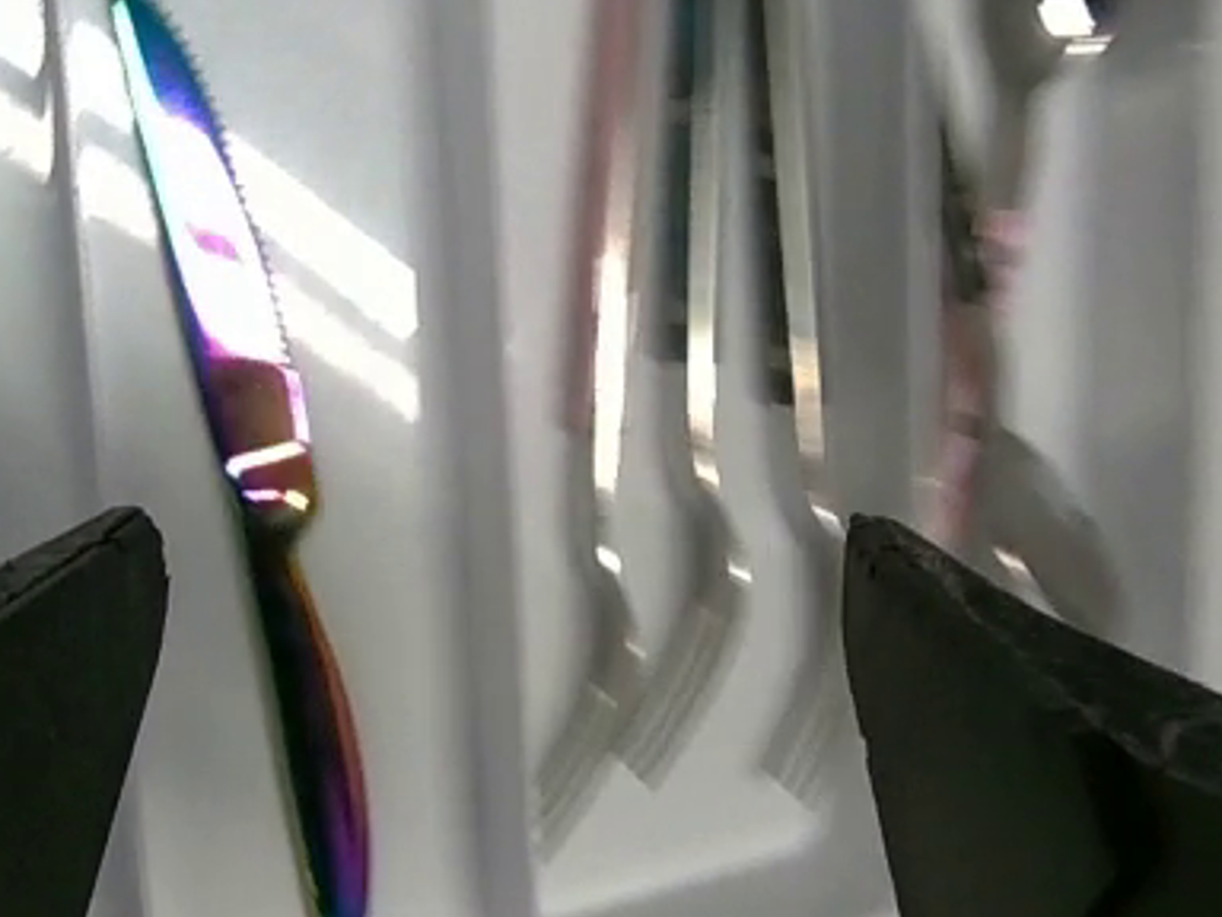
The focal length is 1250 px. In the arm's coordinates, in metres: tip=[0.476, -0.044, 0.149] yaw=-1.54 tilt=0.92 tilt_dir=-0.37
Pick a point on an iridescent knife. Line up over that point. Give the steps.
Iridescent knife: pixel (252, 396)
Where the gripper would land: (246, 446)
Error right in the picture ~ 0.002 m
Error up in the picture ~ 0.011 m
Picture right, in the arm's axes = (cos(yaw), sin(yaw)) = (cos(-1.54), sin(-1.54)) = (0.031, -1.000)
Picture up, in the arm's axes = (-sin(yaw), cos(yaw)) = (1.000, 0.031)
Move = error right * picture right + error up * picture up = 0.002 * (0.031, -1.000) + 0.011 * (1.000, 0.031) = (0.011, -0.002) m
Target = tip + move = (0.476, -0.044) + (0.011, -0.002) = (0.487, -0.046) m
Distance to move = sqrt(0.011**2 + (-0.002)**2) = 0.011 m
Already lined up (within 0.02 m)? 0.011 < 0.02, so yes
